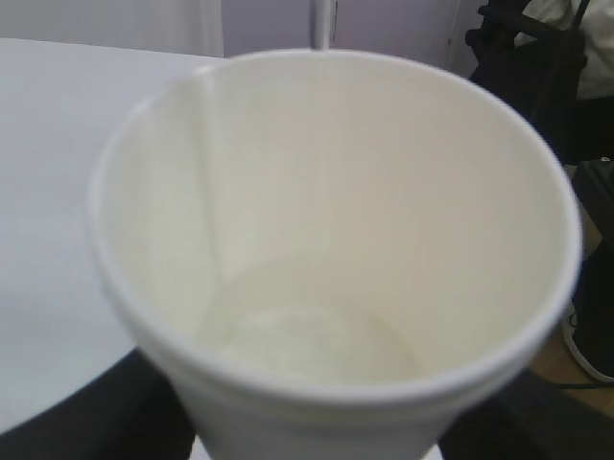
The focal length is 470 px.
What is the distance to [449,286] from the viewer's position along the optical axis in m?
0.115

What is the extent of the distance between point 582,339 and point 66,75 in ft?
4.124

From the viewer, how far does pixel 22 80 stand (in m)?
0.554

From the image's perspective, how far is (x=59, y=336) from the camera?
0.935 ft

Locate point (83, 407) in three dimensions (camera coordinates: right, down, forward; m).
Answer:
(-0.033, 0.029, 0.071)

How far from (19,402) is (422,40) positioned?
1691 mm

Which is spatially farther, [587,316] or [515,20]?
[587,316]

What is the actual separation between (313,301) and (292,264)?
14mm

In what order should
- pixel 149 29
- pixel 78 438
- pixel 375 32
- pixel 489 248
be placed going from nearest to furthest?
pixel 78 438 → pixel 489 248 → pixel 149 29 → pixel 375 32

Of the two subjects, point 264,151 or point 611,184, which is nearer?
point 264,151

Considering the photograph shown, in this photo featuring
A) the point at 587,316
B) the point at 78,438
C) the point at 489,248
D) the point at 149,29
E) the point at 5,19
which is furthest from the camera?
the point at 587,316

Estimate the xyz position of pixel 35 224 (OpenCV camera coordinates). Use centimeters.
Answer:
(-20.6, 0.8, 36.1)

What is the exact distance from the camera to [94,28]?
82.0 cm

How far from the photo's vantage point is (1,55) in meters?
0.610

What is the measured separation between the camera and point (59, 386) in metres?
0.260

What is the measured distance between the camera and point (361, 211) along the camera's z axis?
13.1 centimetres

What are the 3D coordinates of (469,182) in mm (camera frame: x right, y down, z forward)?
(35, -7, 103)

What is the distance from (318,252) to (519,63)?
38.71 inches

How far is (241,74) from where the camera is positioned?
10.4 cm

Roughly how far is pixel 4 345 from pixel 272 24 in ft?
4.485

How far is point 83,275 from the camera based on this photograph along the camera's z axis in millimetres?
325

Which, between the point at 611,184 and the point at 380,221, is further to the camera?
the point at 611,184

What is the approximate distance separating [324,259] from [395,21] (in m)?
1.640
